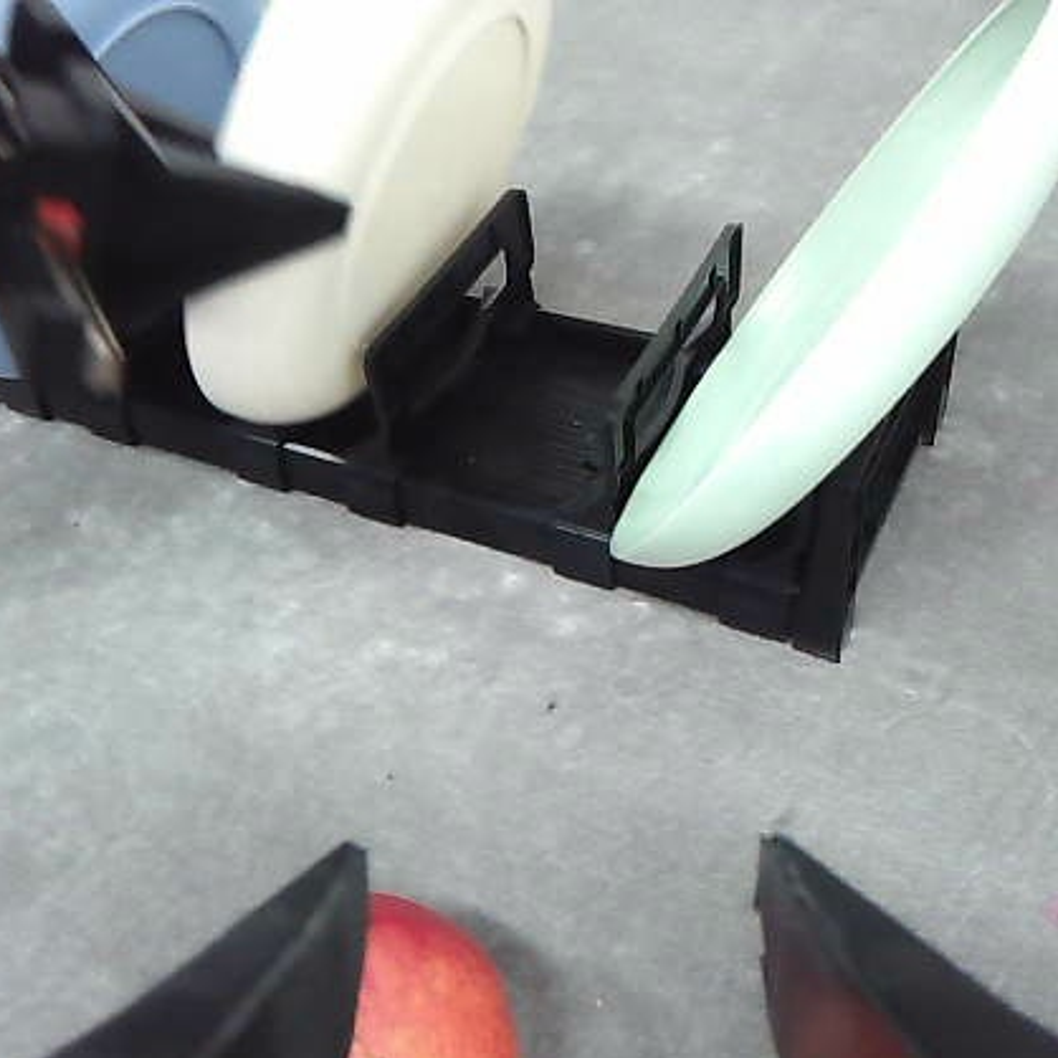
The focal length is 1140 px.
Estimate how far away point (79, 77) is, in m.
0.292
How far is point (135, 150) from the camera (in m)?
0.290
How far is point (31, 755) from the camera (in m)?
0.381
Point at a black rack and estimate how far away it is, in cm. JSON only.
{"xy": [504, 429], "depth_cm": 44.1}
